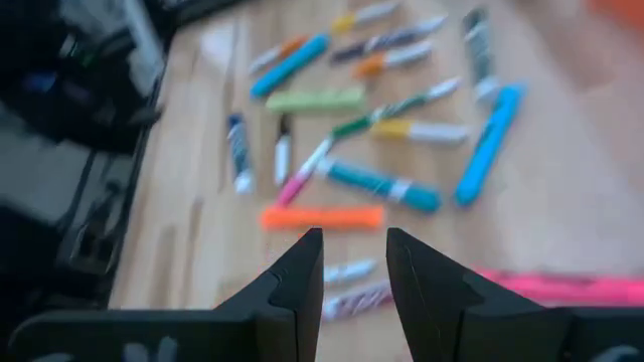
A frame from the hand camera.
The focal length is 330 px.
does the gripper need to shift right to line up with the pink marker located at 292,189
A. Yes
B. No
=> B
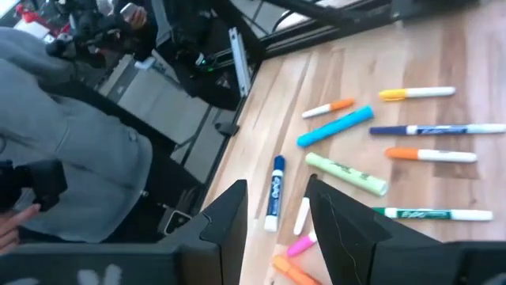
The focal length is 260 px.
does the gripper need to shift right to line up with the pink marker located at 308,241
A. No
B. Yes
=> B
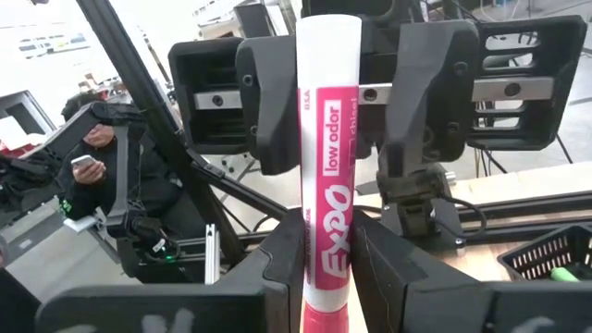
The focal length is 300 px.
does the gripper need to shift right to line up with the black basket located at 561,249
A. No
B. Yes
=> B
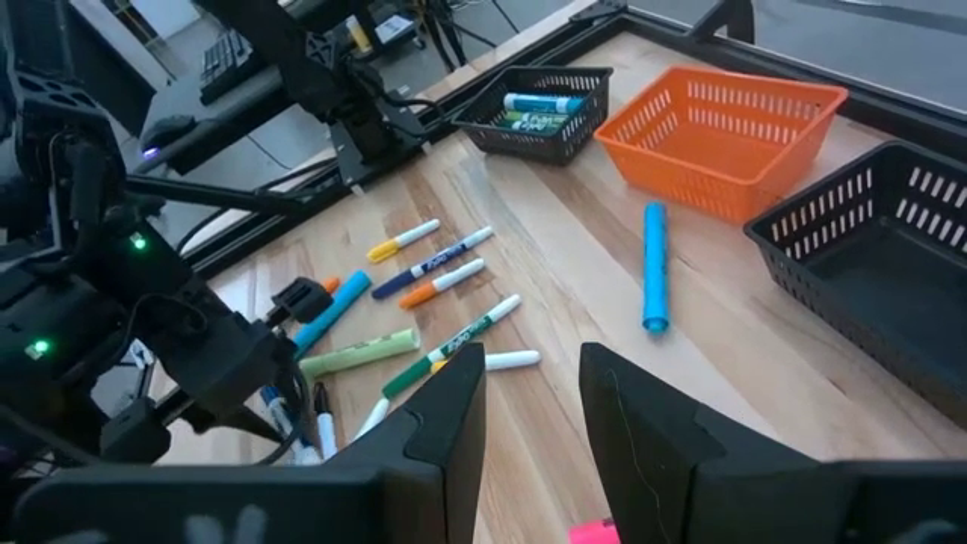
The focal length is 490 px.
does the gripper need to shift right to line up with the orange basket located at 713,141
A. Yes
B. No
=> A
